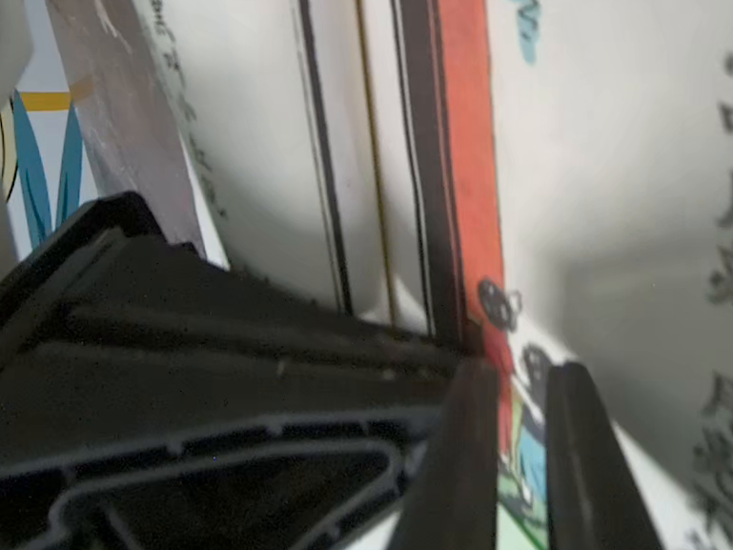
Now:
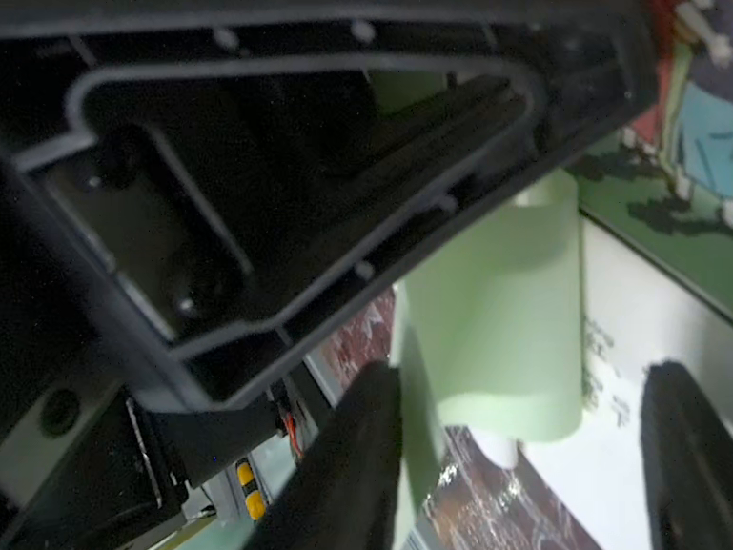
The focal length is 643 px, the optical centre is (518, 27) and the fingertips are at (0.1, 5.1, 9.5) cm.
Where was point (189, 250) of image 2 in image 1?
out of view
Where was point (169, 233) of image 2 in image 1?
out of view
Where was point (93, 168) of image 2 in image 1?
out of view
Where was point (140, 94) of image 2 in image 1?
[105, 493]
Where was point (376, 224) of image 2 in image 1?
out of view
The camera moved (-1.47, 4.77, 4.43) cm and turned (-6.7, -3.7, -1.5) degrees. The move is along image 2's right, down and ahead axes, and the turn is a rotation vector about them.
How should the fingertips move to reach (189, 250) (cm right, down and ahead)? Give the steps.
Match in image 1: out of view, so can't triangulate
Depth ≈ 8.7 cm
Right of the camera ≈ -4.4 cm
Down from the camera ≈ 2.8 cm
Offset = (right, down, depth) - fingertips = (-4.4, 2.8, 8.7) - (0.1, 5.1, 9.5) = (-4.5, -2.3, -0.8) cm
Is that point where the fingertips would close? no
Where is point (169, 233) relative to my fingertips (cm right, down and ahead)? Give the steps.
Match in image 1: out of view, so can't triangulate
Depth ≈ 8.5 cm
Right of the camera ≈ -4.6 cm
Down from the camera ≈ 2.5 cm
Offset = (right, down, depth) - fingertips = (-4.6, 2.5, 8.5) - (0.1, 5.1, 9.5) = (-4.7, -2.6, -1.0) cm
Is that point where the fingertips would close? no
